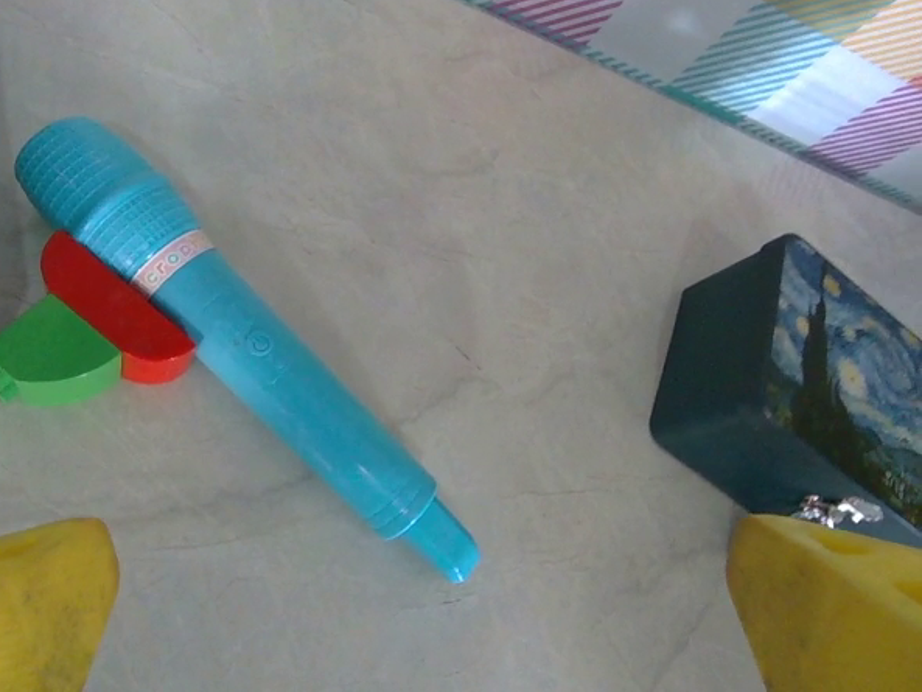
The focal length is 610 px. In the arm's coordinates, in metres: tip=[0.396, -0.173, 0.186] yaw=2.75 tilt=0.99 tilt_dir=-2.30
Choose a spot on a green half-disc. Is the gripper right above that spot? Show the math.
Green half-disc: pixel (53, 356)
Spot straight below the gripper: (215, 592)
Gap right in the picture ~ -0.069 m
Gap up in the picture ~ 0.069 m
Picture right, in the arm's axes = (cos(yaw), sin(yaw)) = (cos(2.75), sin(2.75)) = (-0.924, 0.382)
Picture up, in the arm's axes = (-sin(yaw), cos(yaw)) = (-0.382, -0.924)
Move = gap right * picture right + gap up * picture up = -0.069 * (-0.924, 0.382) + 0.069 * (-0.382, -0.924) = (0.037, -0.090) m
Goal = tip + move = (0.396, -0.173) + (0.037, -0.090) = (0.433, -0.263) m
Distance to move = sqrt(0.037**2 + (-0.090)**2) = 0.097 m
Lined up (within 0.02 m)? 0.097 >= 0.02, so no
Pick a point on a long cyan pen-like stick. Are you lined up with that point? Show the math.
Long cyan pen-like stick: pixel (240, 336)
Spot straight below the gripper: (215, 592)
Gap right in the picture ~ -0.009 m (as if seen from straight overhead; perspective puts the point's pixel right of the landing spot)
Gap up in the picture ~ 0.086 m
Picture right, in the arm's axes = (cos(yaw), sin(yaw)) = (cos(2.75), sin(2.75)) = (-0.924, 0.382)
Picture up, in the arm's axes = (-sin(yaw), cos(yaw)) = (-0.382, -0.924)
Move = gap right * picture right + gap up * picture up = -0.009 * (-0.924, 0.382) + 0.086 * (-0.382, -0.924) = (-0.025, -0.083) m
Goal = tip + move = (0.396, -0.173) + (-0.025, -0.083) = (0.371, -0.256) m
Distance to move = sqrt((-0.025)**2 + (-0.083)**2) = 0.087 m
Lined up (within 0.02 m)? 0.087 >= 0.02, so no
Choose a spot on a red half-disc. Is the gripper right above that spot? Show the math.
Red half-disc: pixel (115, 311)
Spot straight below the gripper: (215, 592)
Gap right in the picture ~ -0.053 m
Gap up in the picture ~ 0.089 m
Picture right, in the arm's axes = (cos(yaw), sin(yaw)) = (cos(2.75), sin(2.75)) = (-0.924, 0.382)
Picture up, in the arm's axes = (-sin(yaw), cos(yaw)) = (-0.382, -0.924)
Move = gap right * picture right + gap up * picture up = -0.053 * (-0.924, 0.382) + 0.089 * (-0.382, -0.924) = (0.015, -0.102) m
Goal = tip + move = (0.396, -0.173) + (0.015, -0.102) = (0.411, -0.275) m
Distance to move = sqrt(0.015**2 + (-0.102)**2) = 0.103 m
Lined up (within 0.02 m)? 0.103 >= 0.02, so no
